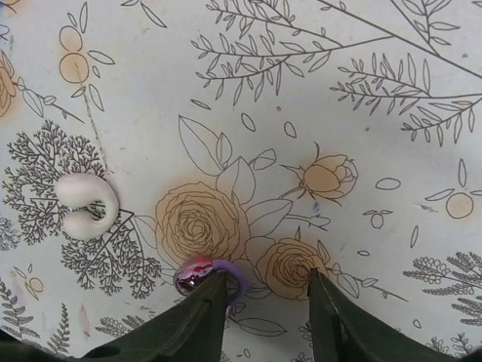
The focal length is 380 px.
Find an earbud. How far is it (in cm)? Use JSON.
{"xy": [78, 189], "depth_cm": 14.6}
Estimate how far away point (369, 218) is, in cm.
14.1
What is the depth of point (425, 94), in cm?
12.4
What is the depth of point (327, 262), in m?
0.15
